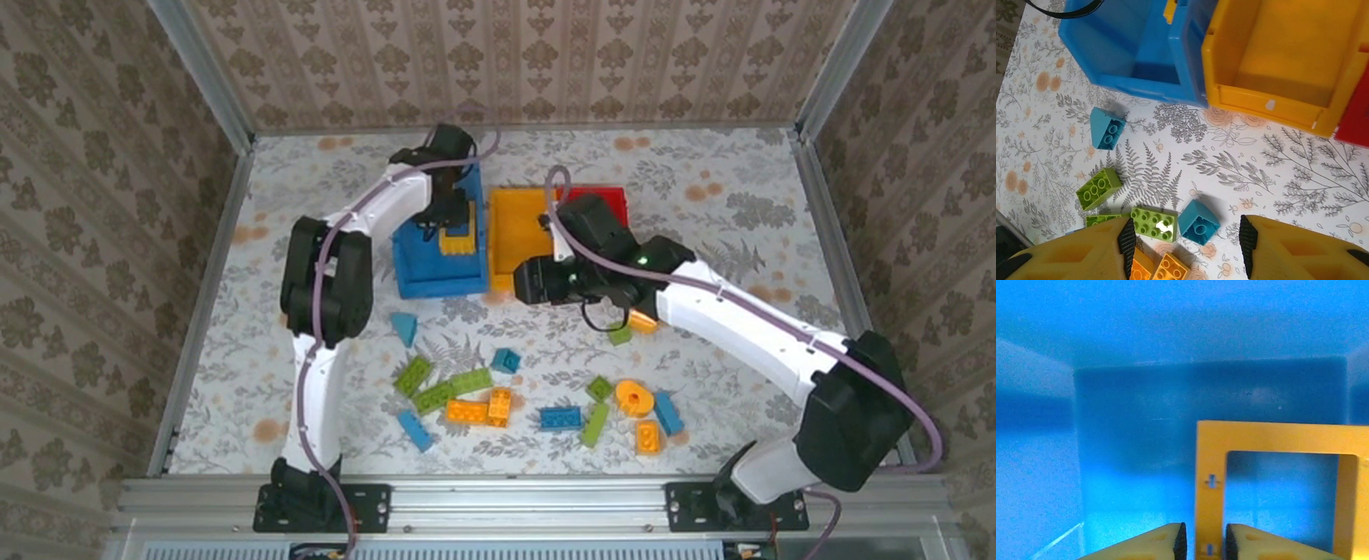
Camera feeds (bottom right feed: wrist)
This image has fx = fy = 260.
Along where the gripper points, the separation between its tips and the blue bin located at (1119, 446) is 38mm.
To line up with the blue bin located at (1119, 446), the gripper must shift left.
